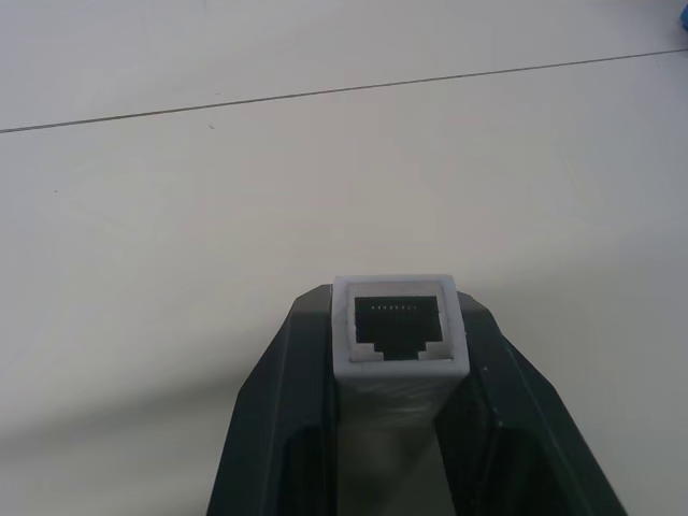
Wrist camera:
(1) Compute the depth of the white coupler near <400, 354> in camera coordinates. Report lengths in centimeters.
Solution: Its depth is about 6.7 centimeters.
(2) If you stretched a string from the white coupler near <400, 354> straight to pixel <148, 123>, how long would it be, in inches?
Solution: roughly 4.9 inches
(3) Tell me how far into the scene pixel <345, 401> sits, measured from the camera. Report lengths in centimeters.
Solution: About 7.4 centimeters.
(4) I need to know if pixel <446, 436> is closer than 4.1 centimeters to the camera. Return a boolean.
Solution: False
